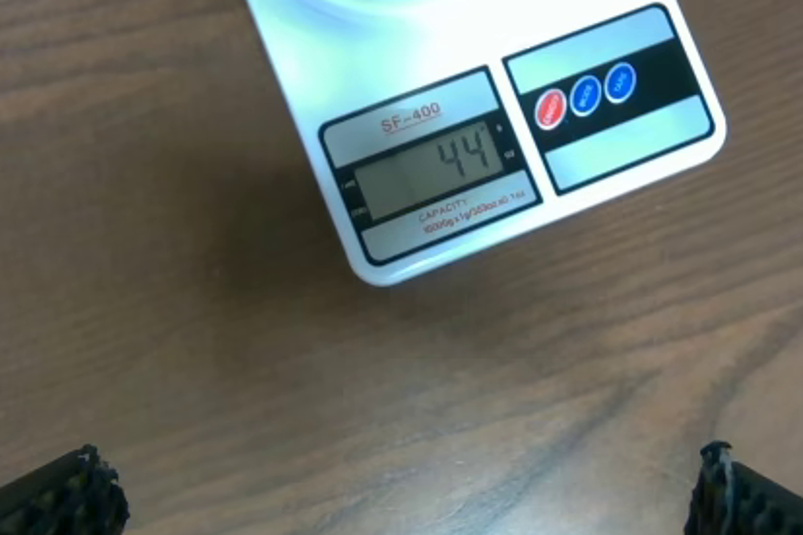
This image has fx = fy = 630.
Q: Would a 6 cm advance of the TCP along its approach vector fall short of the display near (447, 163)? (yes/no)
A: yes
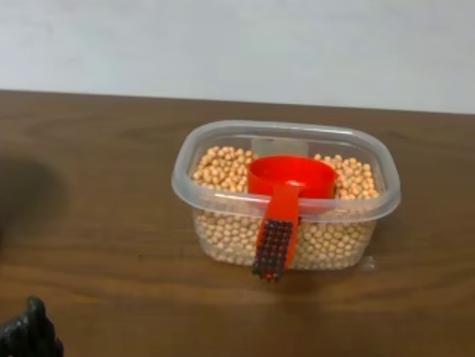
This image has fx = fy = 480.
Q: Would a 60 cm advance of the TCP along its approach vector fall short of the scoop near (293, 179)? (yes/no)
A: no
